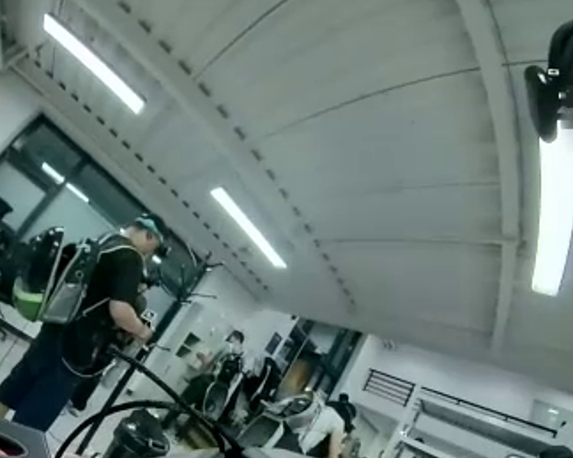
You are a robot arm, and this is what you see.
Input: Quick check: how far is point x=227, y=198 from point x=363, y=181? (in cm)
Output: approximately 126.8 cm
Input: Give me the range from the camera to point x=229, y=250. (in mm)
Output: approximately 4453 mm
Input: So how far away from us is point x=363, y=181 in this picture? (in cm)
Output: approximately 228.4 cm
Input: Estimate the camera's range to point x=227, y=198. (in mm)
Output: approximately 2694 mm
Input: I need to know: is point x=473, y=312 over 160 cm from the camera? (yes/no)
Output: yes
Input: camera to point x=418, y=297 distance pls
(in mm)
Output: approximately 2886 mm
